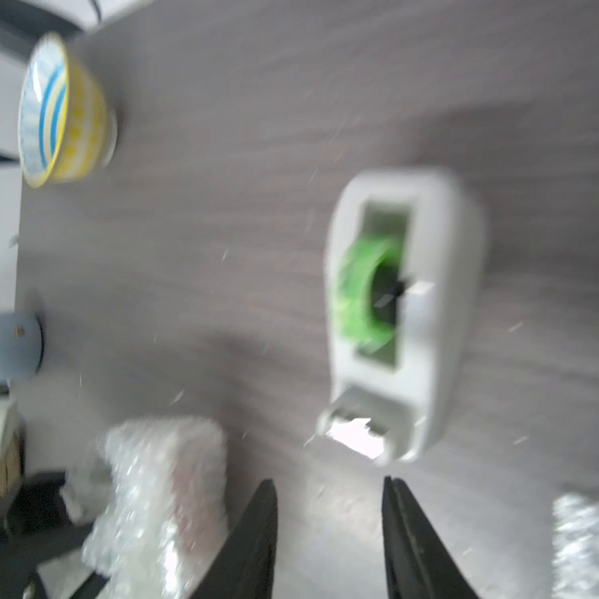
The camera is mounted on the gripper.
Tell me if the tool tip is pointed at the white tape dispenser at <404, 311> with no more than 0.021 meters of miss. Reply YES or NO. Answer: NO
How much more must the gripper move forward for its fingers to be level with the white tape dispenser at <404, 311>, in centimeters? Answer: The white tape dispenser at <404, 311> lies ahead of the gripper tips, along the gripper axis, by 5.4 centimeters.
